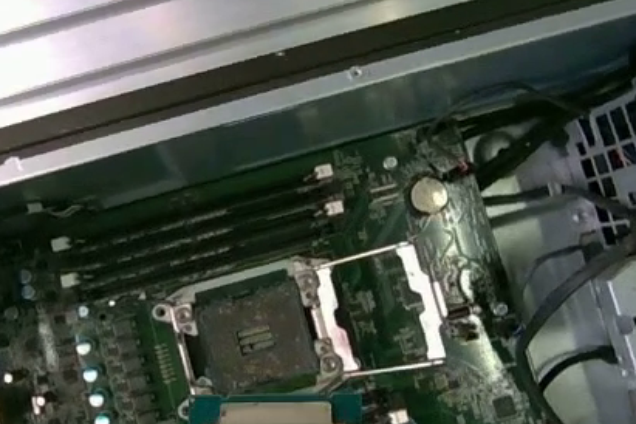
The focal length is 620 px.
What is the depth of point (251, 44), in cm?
37.1
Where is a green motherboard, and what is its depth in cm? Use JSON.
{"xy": [75, 333], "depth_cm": 34.1}
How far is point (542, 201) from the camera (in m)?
0.357
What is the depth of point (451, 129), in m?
0.347
